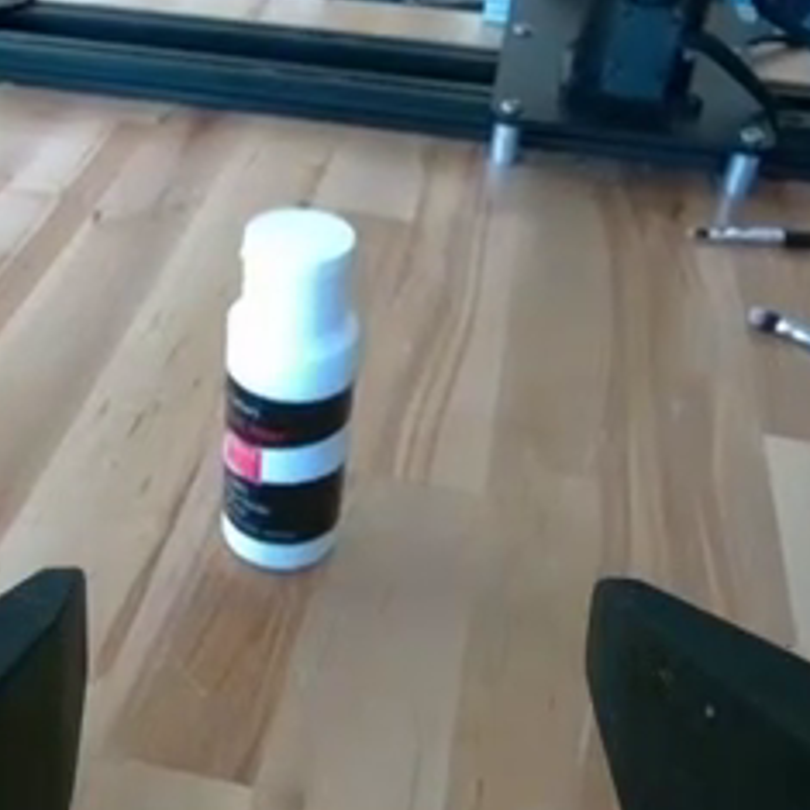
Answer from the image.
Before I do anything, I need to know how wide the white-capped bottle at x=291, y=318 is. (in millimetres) It's about 30 mm across.
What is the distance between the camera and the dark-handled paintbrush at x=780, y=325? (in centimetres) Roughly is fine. The dark-handled paintbrush at x=780, y=325 sits about 42 cm away.
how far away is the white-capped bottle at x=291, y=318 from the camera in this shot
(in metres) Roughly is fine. Maybe 0.27 m.
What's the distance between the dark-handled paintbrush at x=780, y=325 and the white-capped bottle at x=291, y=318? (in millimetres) My estimate is 243 mm.
